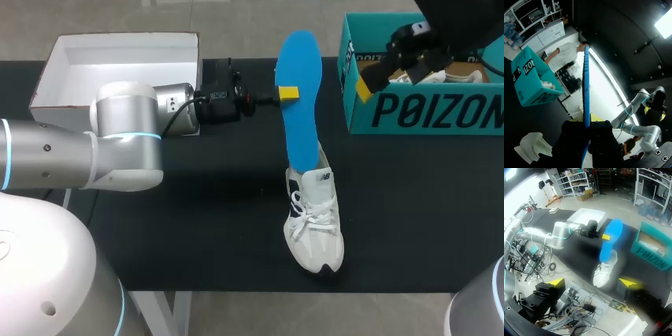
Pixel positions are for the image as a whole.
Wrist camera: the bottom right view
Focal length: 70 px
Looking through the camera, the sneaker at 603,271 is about 0.45 metres away.
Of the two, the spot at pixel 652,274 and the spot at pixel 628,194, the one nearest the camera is the spot at pixel 652,274.
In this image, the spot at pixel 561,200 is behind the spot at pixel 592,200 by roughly 0.95 metres.
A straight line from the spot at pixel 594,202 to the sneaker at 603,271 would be 2.99 metres long.
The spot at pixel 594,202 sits 2.53 metres from the camera.
